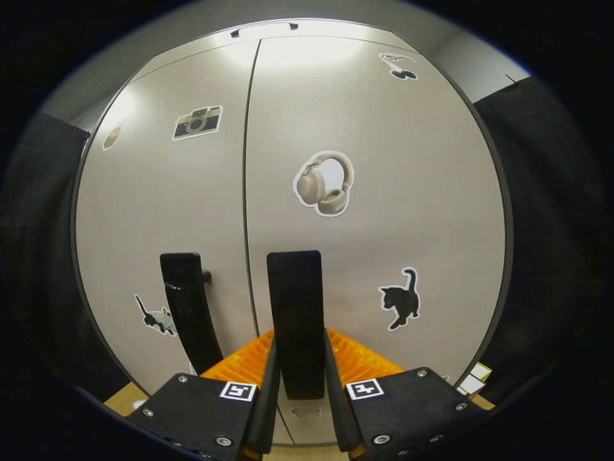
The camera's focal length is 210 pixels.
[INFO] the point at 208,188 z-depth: 5.9 in
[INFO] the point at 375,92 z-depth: 6.1 in
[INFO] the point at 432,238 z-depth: 5.9 in
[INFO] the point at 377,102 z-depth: 6.1 in
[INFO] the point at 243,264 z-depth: 5.8 in
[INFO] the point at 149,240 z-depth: 5.9 in
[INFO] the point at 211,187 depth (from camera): 5.9 in
